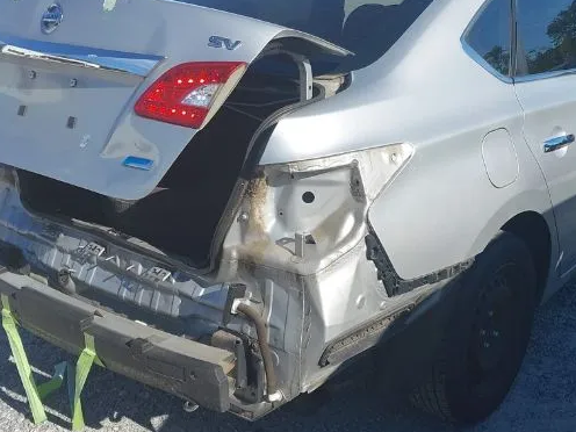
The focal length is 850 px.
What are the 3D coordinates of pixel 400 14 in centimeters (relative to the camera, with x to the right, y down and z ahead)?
(42, -75, 314)

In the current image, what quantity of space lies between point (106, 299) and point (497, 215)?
4.63 feet

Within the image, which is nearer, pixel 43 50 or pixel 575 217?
pixel 43 50

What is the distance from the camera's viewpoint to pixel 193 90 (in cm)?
252

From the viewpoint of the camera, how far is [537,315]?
167 inches

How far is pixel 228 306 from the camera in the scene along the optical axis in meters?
2.62

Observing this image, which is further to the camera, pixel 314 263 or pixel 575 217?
pixel 575 217

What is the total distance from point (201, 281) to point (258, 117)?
2.41 ft

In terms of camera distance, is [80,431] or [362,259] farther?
[80,431]

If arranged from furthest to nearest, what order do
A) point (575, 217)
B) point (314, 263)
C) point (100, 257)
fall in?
point (575, 217) > point (100, 257) > point (314, 263)

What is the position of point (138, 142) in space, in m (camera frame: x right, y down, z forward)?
(-0.45, -0.22, 2.62)

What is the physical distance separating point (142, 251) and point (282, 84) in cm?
79

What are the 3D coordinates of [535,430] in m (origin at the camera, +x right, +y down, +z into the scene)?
(0.99, 0.85, 3.32)

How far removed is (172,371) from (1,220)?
46.9 inches

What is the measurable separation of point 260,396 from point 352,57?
3.94 feet

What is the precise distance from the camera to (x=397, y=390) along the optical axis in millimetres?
2908

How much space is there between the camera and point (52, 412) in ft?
11.6

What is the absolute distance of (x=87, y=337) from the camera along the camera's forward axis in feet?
9.22

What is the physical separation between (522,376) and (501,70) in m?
1.39

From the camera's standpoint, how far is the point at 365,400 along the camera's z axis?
3.54 m

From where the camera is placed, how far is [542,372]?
12.3 feet

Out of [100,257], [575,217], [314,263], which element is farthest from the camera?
[575,217]

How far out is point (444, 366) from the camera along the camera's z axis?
296 cm
